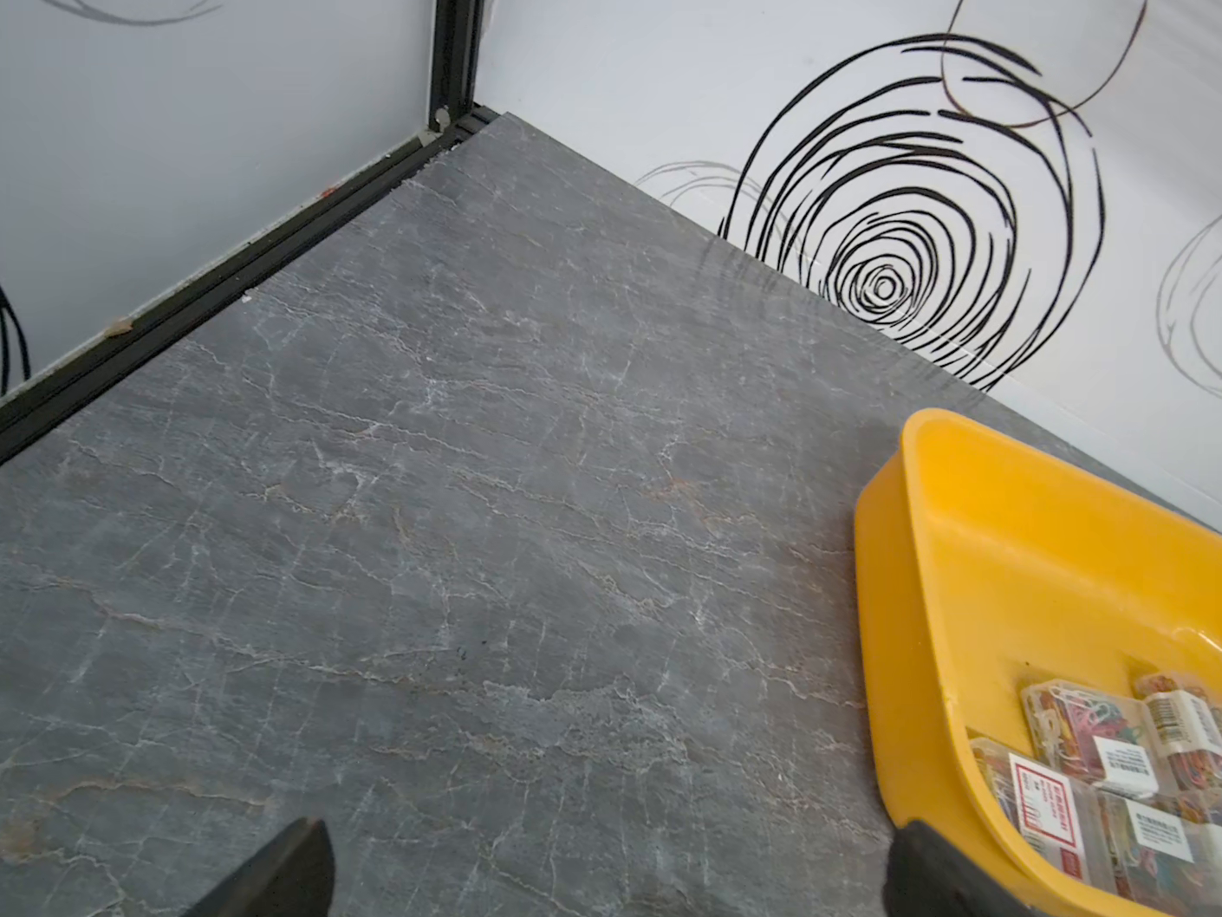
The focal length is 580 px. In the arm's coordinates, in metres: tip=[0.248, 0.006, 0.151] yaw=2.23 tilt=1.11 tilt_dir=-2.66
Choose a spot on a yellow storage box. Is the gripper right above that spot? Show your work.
Yellow storage box: pixel (1046, 569)
Where the gripper would land: (472, 897)
Gap right in the picture ≈ 0.373 m
Gap up in the picture ≈ 0.189 m
Picture right, in the arm's axes = (cos(yaw), sin(yaw)) = (cos(2.23), sin(2.23)) = (-0.612, 0.790)
Picture up, in the arm's axes = (-sin(yaw), cos(yaw)) = (-0.790, -0.612)
Move = gap right × picture right + gap up × picture up = 0.373 × (-0.612, 0.790) + 0.189 × (-0.790, -0.612) = (-0.378, 0.179) m
Target = tip + move = (0.248, 0.006) + (-0.378, 0.179) = (-0.130, 0.185) m
Distance to move = √((-0.378)² + 0.179²) = 0.418 m
Lined up (within 0.02 m)? 0.418 ≥ 0.02, so no
